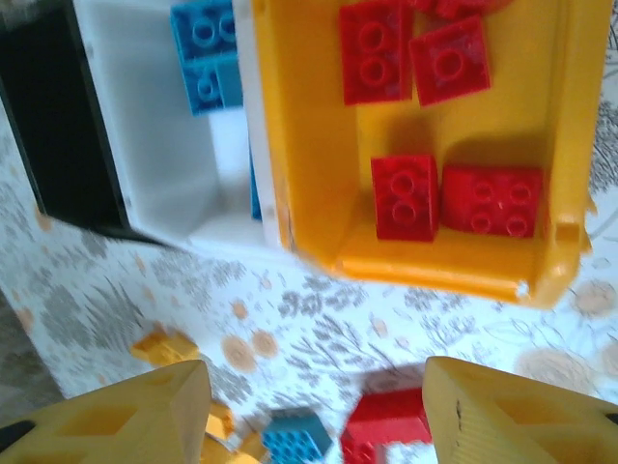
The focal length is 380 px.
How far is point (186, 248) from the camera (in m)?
0.282
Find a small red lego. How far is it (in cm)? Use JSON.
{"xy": [374, 26], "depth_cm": 18.2}
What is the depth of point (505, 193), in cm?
18.2
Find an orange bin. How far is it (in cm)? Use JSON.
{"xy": [535, 120], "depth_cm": 18.1}
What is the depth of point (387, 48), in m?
0.184
